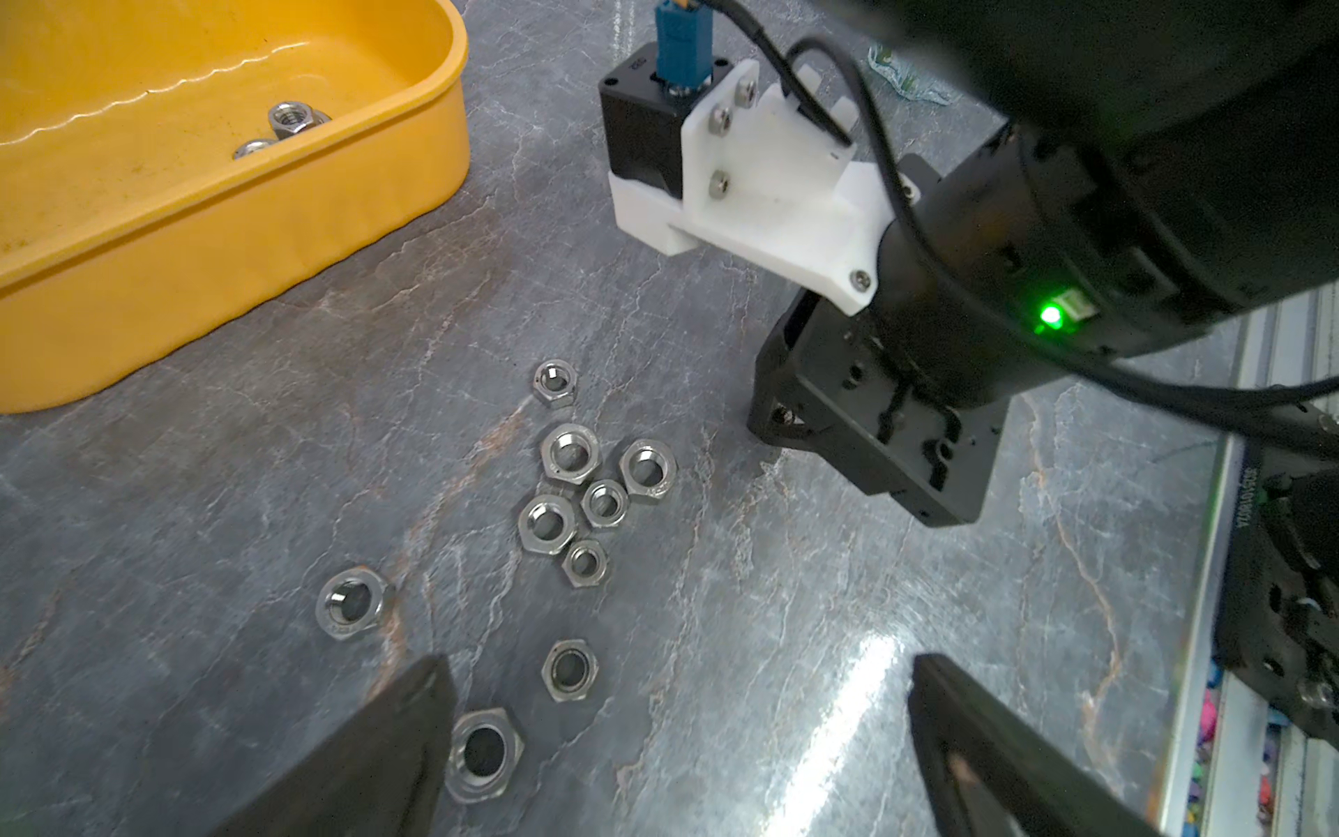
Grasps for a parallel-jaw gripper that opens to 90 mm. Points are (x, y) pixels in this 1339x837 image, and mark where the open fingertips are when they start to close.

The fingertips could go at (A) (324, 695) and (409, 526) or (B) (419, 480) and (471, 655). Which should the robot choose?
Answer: A

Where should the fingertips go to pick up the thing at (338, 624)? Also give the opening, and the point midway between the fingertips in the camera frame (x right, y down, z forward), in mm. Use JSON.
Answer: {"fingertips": [[340, 509], [380, 701]], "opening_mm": 67, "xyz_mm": [-115, 64, 171]}

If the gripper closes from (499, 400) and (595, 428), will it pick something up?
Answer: No

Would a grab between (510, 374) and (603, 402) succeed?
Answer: Yes

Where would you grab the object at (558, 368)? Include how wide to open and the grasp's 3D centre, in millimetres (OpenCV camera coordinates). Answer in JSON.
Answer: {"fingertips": [[521, 374], [593, 400]], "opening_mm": 35, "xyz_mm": [-54, -11, 218]}

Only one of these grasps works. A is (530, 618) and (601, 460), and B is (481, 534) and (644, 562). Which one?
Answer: B

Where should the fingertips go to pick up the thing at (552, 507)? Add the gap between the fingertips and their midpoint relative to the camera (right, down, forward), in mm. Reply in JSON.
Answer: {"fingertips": [[510, 466], [695, 505]], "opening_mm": 80, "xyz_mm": [-30, 30, 202]}

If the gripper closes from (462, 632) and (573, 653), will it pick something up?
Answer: No

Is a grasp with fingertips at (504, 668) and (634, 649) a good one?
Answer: Yes

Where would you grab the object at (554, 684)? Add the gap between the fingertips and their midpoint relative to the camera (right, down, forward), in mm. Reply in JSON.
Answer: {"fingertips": [[515, 657], [627, 670]], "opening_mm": 41, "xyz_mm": [-38, 87, 174]}

